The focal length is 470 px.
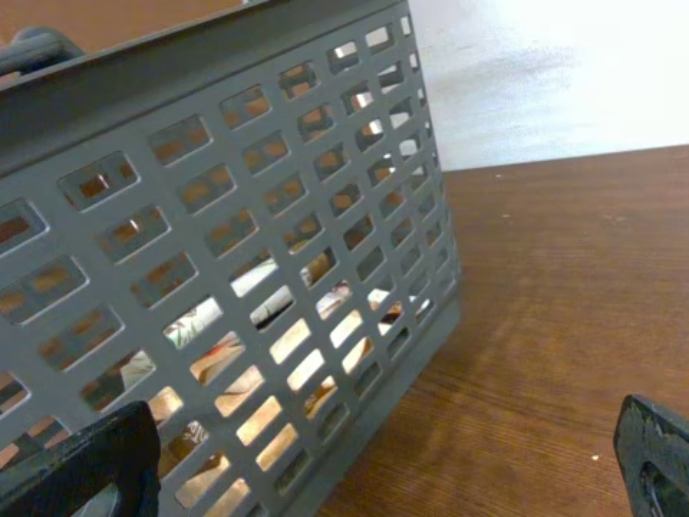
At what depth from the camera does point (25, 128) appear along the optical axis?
0.500 ft

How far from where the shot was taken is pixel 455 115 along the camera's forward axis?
2.227ft

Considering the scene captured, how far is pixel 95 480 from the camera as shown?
79mm

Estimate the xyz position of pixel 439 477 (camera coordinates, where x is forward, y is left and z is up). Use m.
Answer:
(0.281, -0.059, -0.135)

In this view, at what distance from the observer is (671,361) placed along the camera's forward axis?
276mm

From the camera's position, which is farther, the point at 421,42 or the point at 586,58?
the point at 421,42

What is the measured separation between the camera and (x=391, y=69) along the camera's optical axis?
0.294 m

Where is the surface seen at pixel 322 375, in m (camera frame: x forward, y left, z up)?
(0.269, 0.012, -0.067)

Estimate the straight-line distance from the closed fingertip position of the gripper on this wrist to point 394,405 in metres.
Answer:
0.250

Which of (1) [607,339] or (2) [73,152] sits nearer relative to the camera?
(2) [73,152]

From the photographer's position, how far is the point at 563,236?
1.460ft

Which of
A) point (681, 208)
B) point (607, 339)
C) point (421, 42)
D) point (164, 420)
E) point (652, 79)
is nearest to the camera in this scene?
point (164, 420)

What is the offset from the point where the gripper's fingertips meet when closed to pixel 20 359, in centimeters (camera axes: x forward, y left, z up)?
(6.4, 11.2, 0.1)

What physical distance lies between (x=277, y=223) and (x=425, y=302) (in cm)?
16.1

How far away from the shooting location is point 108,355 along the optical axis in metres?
0.178

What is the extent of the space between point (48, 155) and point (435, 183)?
0.248m

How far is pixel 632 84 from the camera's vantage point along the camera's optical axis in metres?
0.507

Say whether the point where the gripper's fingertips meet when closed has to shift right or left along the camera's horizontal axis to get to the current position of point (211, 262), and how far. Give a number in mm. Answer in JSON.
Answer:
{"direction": "left", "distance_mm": 64}

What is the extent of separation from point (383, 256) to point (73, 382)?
0.601 ft

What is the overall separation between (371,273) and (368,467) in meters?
0.131

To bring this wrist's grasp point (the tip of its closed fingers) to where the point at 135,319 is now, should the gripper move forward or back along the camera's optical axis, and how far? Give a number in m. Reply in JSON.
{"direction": "forward", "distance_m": 0.088}

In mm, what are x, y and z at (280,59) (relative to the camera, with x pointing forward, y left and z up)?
(220, 29, 92)

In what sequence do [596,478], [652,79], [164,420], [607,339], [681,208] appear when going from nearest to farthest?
[164,420] → [596,478] → [607,339] → [681,208] → [652,79]

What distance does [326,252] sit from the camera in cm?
26.6

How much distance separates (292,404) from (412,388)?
13.3cm

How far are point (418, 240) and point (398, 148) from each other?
0.221ft

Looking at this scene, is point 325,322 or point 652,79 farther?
point 652,79
